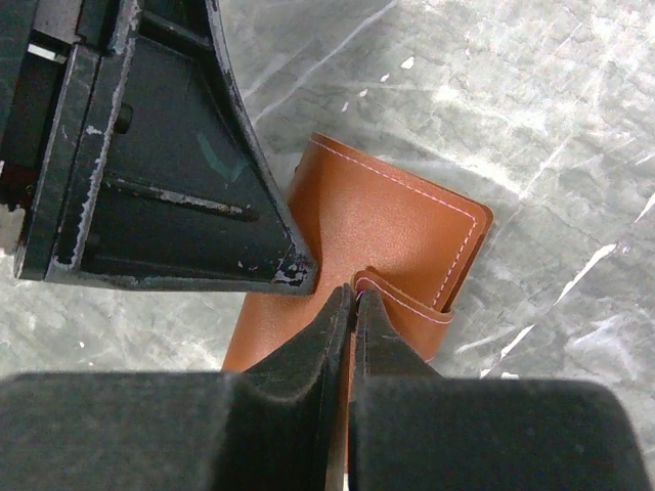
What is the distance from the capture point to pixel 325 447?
60mm

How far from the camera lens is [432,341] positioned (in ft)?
0.498

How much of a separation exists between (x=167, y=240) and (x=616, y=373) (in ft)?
0.511

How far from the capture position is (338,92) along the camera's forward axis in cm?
18.0

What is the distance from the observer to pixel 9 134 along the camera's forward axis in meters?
0.095

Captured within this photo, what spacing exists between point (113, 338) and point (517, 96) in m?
0.216

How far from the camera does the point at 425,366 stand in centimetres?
8.2

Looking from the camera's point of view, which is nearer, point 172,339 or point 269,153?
point 269,153

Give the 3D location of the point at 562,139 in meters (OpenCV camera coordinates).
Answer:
(0.084, -0.038, 0.150)

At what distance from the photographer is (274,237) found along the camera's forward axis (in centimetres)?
14.3

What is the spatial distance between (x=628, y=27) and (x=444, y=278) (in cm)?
10.7

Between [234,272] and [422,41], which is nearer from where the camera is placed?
[234,272]

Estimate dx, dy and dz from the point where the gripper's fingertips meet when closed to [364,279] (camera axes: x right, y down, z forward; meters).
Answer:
(0.003, -0.006, 0.001)

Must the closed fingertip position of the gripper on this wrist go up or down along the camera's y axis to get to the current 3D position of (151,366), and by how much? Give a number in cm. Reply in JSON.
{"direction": "down", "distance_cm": 4.1}

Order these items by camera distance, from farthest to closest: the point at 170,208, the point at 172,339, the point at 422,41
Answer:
the point at 172,339
the point at 422,41
the point at 170,208

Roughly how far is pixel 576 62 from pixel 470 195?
0.059 metres

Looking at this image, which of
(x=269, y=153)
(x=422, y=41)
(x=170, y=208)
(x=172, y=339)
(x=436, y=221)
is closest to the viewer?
(x=170, y=208)

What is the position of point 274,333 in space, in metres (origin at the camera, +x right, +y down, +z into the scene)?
(-0.019, 0.033, 0.167)

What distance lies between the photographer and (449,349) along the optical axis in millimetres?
170

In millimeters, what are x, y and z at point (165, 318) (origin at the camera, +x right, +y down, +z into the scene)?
(-76, 35, 219)

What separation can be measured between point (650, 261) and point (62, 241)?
0.566 ft

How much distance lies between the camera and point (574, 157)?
149 mm

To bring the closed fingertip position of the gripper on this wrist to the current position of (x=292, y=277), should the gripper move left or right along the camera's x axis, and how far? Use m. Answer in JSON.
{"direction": "left", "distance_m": 0.021}

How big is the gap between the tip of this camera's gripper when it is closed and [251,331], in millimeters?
47

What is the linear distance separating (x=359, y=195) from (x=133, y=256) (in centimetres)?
7.2

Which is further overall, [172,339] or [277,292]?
[172,339]

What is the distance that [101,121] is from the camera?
96 mm
